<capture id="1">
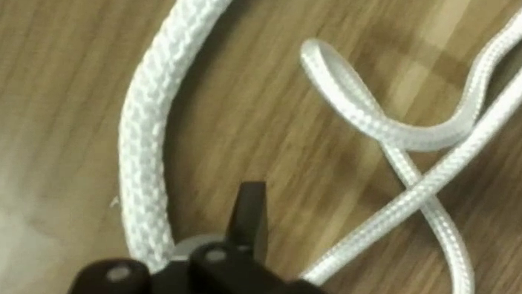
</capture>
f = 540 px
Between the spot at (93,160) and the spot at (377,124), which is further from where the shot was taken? the spot at (93,160)
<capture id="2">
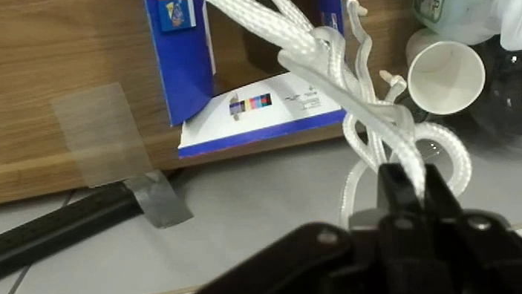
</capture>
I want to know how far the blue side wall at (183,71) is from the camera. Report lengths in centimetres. about 49.9cm
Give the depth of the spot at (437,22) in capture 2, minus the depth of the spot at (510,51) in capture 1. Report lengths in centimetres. 41.3cm
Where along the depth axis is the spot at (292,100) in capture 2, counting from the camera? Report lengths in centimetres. about 51.6cm
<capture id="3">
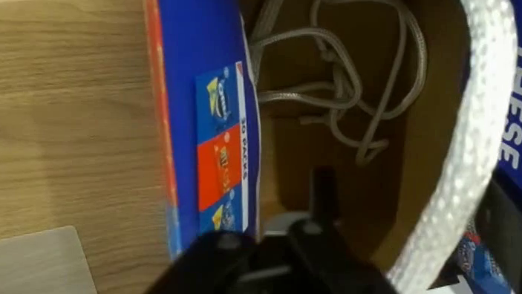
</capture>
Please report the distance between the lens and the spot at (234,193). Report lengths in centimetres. about 24.9cm
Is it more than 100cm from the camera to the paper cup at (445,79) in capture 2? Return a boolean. false
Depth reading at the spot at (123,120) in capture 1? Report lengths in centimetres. about 17.8cm
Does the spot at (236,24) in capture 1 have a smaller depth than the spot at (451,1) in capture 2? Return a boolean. true
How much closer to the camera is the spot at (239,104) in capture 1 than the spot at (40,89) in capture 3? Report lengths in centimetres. 23.2cm
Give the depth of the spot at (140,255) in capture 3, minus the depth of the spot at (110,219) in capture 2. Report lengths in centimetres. -23.5cm
